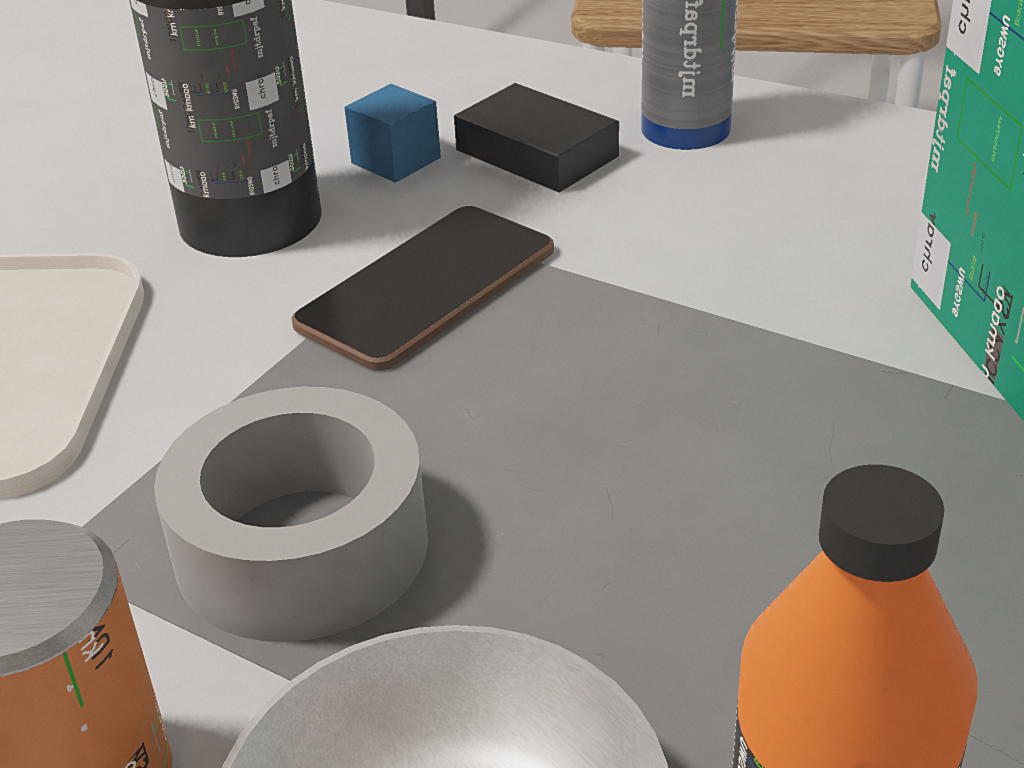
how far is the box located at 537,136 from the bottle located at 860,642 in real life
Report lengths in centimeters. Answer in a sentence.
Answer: The bottle located at 860,642 and the box located at 537,136 are 58.2 centimeters apart.
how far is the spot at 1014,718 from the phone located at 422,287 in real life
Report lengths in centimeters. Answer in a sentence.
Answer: The phone located at 422,287 and the spot at 1014,718 are 39.2 centimeters apart.
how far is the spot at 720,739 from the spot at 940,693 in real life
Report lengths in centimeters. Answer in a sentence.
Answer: The spot at 940,693 and the spot at 720,739 are 19.5 centimeters apart.
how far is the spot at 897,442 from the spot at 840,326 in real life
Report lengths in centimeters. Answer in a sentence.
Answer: The spot at 840,326 and the spot at 897,442 are 9.9 centimeters apart.
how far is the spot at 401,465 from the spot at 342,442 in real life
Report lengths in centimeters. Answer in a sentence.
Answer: The spot at 342,442 and the spot at 401,465 are 4.8 centimeters apart.
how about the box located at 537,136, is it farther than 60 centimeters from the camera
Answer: Yes.
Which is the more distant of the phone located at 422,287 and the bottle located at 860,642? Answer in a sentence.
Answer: Of the pair the phone located at 422,287 and the bottle located at 860,642, the one farther out is the phone.
